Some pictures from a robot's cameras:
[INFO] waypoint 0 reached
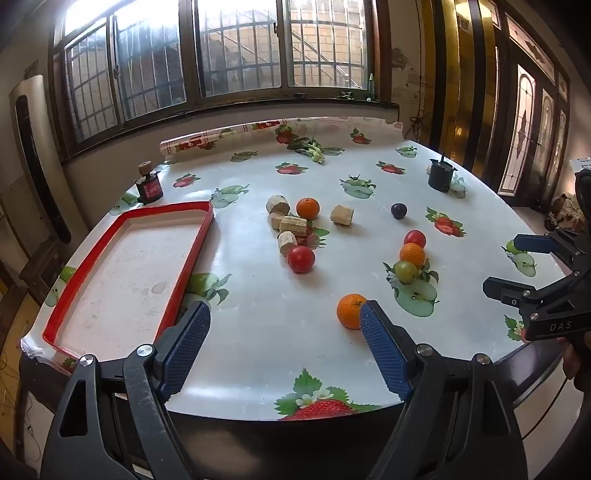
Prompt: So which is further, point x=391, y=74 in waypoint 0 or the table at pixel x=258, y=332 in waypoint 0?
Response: Point x=391, y=74 in waypoint 0

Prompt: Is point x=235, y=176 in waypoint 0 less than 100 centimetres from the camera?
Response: Yes

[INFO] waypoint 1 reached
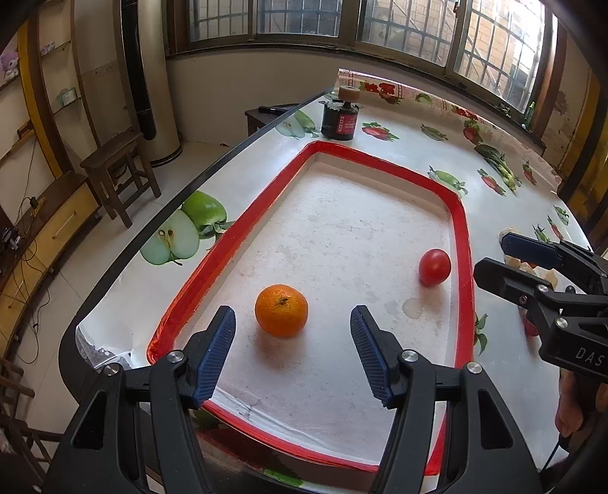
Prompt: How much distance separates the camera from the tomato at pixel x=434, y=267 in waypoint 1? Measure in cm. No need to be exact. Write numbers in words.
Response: Seventeen centimetres

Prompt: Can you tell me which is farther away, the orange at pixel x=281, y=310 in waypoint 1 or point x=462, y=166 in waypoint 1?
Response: Point x=462, y=166 in waypoint 1

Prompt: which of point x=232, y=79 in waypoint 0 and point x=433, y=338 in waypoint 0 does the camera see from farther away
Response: Point x=232, y=79 in waypoint 0

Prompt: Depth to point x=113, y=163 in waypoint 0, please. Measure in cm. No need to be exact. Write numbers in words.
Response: One hundred thirty-five centimetres

